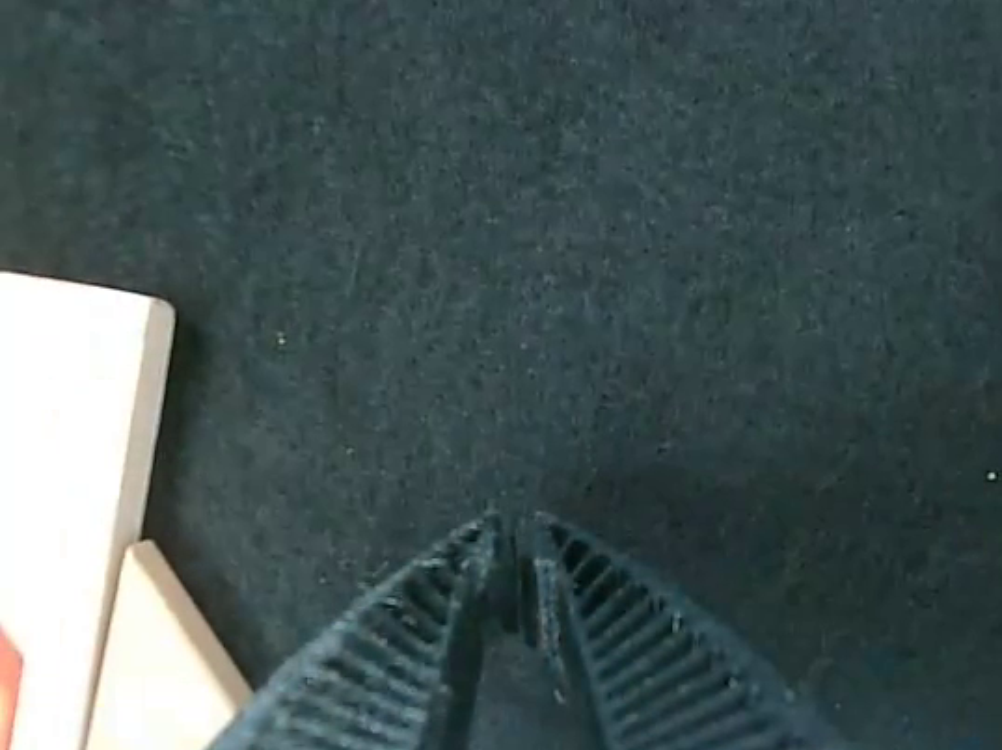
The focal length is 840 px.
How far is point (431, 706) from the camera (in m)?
0.091
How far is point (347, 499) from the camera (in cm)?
13.8
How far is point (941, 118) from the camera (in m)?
0.141
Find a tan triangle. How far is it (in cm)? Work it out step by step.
Location: (159, 672)
Edge pixels: (103, 652), (244, 679)
Span in the image = sqrt((244 - 103)^2 + (679 - 652)^2) = 144 px
Actual span ≈ 2.1 cm
Distance = focal length * actual span / span in the image = 840 * 2.1 / 144 = 12.2 cm
